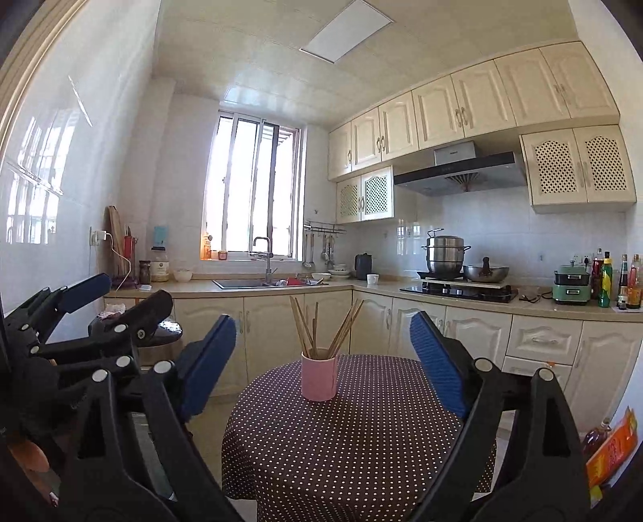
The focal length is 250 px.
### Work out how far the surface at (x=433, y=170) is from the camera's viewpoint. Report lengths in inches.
56.3 in

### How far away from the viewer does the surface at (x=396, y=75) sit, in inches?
58.4 in

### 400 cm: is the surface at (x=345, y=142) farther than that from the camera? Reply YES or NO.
NO

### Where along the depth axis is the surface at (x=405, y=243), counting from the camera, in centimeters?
221.9 cm

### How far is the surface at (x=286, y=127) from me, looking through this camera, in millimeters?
2374 mm

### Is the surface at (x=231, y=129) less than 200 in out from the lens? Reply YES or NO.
YES

